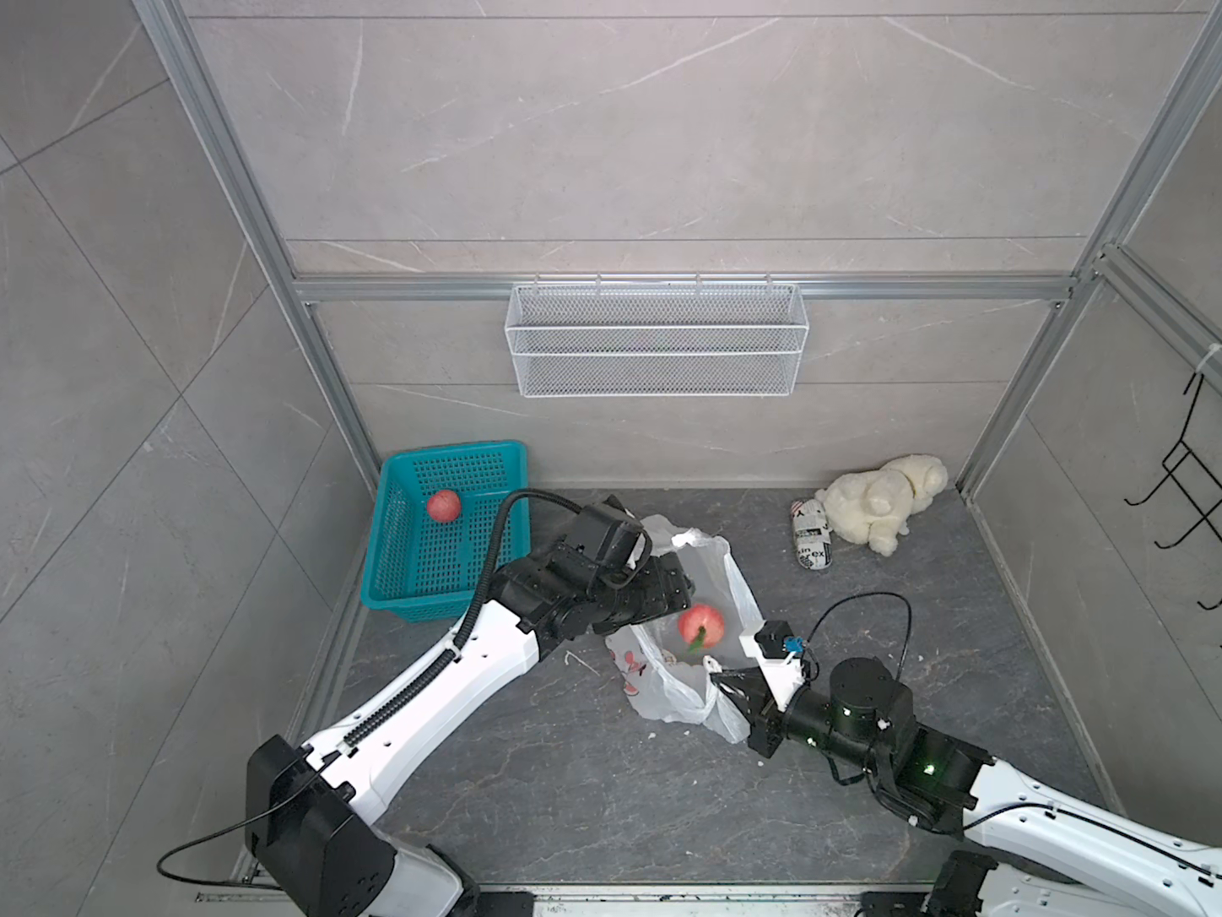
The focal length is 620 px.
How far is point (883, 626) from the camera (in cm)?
102.9
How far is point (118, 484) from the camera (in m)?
0.654
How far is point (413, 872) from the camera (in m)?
0.555
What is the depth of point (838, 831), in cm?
82.7
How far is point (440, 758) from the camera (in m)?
0.898
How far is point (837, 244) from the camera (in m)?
0.900
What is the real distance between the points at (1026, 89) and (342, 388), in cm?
108.1
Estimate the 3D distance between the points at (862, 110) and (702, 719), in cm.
78.0
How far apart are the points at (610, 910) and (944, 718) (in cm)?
56.0
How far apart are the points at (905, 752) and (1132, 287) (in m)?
0.724
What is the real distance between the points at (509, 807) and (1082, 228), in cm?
115.3
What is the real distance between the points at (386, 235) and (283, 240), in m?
0.149
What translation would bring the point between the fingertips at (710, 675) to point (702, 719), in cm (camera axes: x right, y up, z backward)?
-0.8, -5.6, -1.1
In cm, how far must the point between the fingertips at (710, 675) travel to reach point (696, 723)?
6.5
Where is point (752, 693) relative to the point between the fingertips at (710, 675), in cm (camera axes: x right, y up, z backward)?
3.8, -0.5, 6.7
